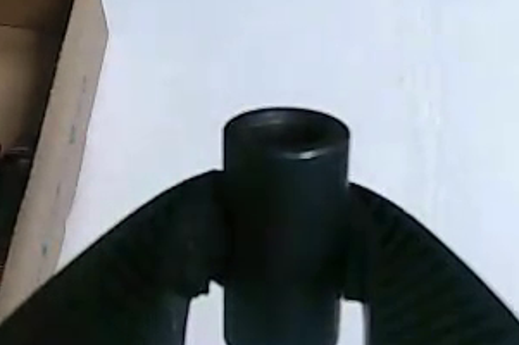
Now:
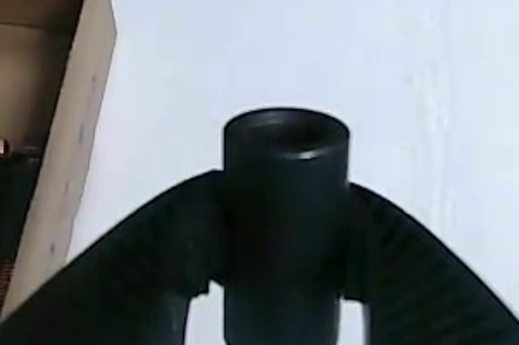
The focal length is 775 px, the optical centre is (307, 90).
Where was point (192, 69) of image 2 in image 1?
[184, 69]
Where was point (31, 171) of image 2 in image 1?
[22, 172]
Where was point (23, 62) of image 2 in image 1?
[14, 63]
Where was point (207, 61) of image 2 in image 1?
[200, 60]
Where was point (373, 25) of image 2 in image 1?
[365, 23]
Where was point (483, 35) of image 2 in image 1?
[476, 33]
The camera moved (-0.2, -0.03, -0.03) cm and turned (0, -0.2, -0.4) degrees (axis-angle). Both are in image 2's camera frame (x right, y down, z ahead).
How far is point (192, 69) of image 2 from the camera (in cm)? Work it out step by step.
Same point in image 1: (184, 69)
Lens distortion: small
With the camera's turn undone = (184, 69) rotated by (0, 0.2, 0.4) degrees = (187, 68)
Shift in x = 187 − 192 = -5 px, too small to triangulate
Depth by eye ≈ 34.3 cm
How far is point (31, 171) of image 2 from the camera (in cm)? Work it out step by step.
Same point in image 1: (22, 172)
Lens distortion: small
With the camera's turn undone = (22, 172) rotated by (0, 0.2, 0.4) degrees = (25, 170)
Shift in x = 25 − 31 = -6 px, too small to triangulate
Depth by eye ≈ 30.7 cm
